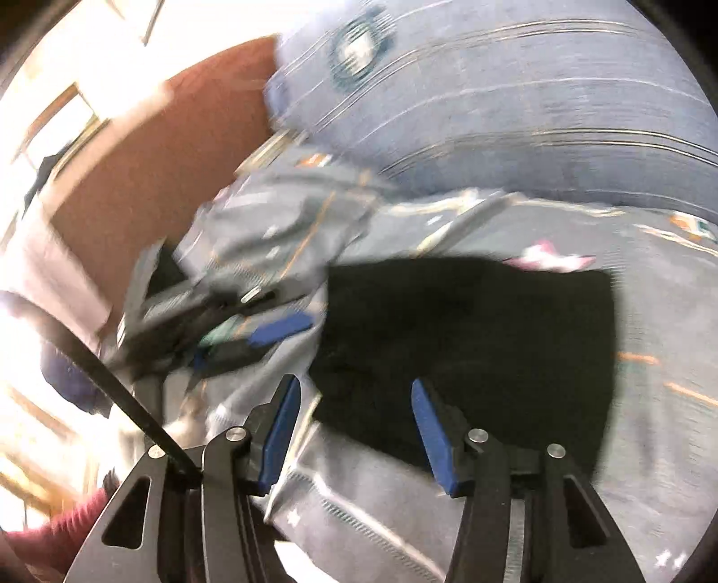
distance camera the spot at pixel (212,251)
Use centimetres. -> approx. 37.2 cm
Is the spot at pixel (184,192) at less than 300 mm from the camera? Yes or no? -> no
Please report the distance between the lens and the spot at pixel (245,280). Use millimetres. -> approx. 362 mm
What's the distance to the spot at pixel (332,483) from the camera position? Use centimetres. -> approx. 20.6 cm
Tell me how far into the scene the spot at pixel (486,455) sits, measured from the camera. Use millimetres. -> approx. 65 mm
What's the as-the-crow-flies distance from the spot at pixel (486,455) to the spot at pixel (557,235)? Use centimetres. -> approx. 28.6 cm
